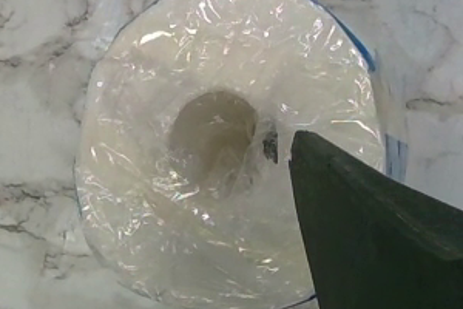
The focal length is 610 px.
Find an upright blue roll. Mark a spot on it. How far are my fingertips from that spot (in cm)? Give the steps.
Where the fingertips would meet: pixel (124, 150), depth ≈ 14.9 cm
Upright blue roll: pixel (230, 142), depth ≈ 19.4 cm
Ahead = object depth − fingertip depth = 19.4 − 14.9 = 4.5 cm
Right of the fingertips ≈ 3.2 cm
Down from the fingertips ≈ 0.4 cm
Distance = √(ahead² + right² + down²) = √(4.5² + 3.2² + 0.4²) = 5.5 cm
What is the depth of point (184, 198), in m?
0.198
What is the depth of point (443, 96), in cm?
26.7
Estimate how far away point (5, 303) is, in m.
0.342
